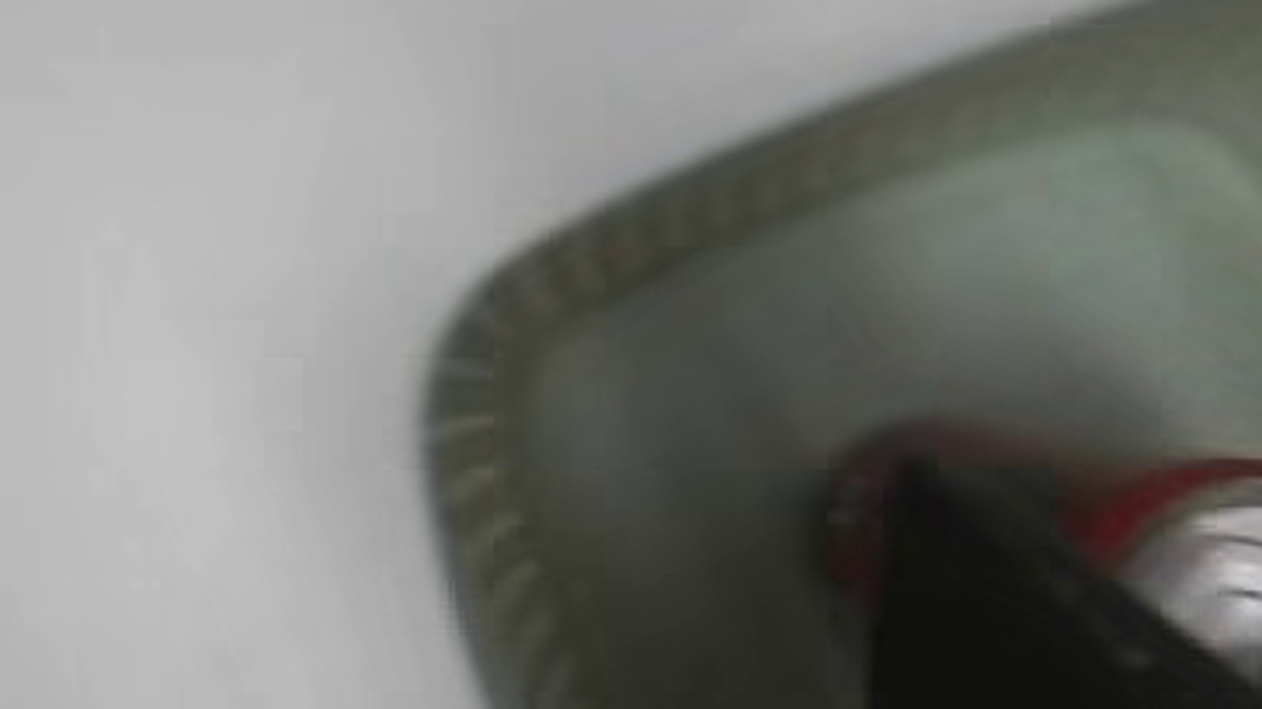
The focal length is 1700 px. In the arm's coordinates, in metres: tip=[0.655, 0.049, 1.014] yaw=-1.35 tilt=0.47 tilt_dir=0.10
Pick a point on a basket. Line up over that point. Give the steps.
Basket: pixel (658, 397)
Where the gripper would land: (336, 421)
Gap right in the picture ≈ 0.068 m
Gap up in the picture ≈ 0.005 m
Picture right, in the arm's axes = (cos(yaw), sin(yaw)) = (cos(-1.35), sin(-1.35)) = (0.219, -0.976)
Picture up, in the arm's axes = (-sin(yaw), cos(yaw)) = (0.976, 0.219)
Move = gap right · picture right + gap up · picture up = 0.068 · (0.219, -0.976) + 0.005 · (0.976, 0.219) = (0.020, -0.065) m
New position = tip + move = (0.655, 0.049) + (0.020, -0.065) = (0.675, -0.016) m
Distance to move = √(0.020² + (-0.065)²) = 0.068 m
Already lined up (within 0.02 m)? 0.068 ≥ 0.02, so no
